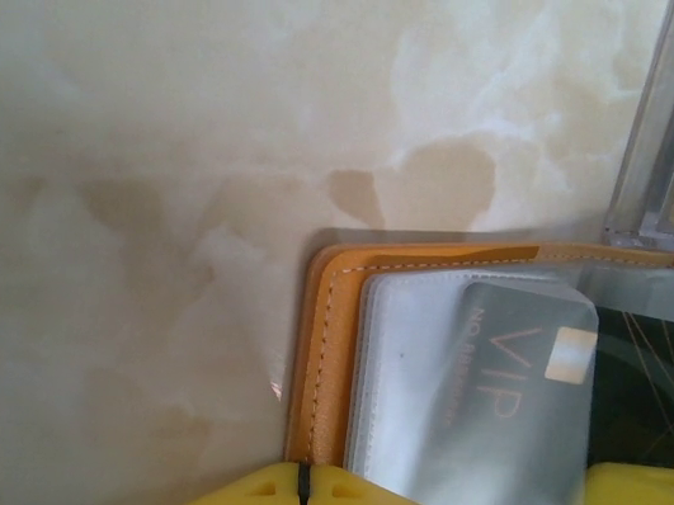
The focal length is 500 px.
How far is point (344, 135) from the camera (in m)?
0.078
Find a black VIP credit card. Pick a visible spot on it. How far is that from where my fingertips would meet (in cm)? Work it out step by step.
Where the fingertips would meet: at (304, 490), depth ≈ 9.4 cm
Black VIP credit card: at (654, 362), depth ≈ 10.4 cm
Ahead = object depth - fingertip depth = 10.4 - 9.4 = 1.0 cm
Right of the fingertips ≈ 7.4 cm
Down from the fingertips ≈ -2.3 cm
Distance = √(ahead² + right² + down²) = √(1.0² + 7.4² + (-2.3)²) = 7.8 cm
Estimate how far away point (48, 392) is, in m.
0.067
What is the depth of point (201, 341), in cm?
7.6
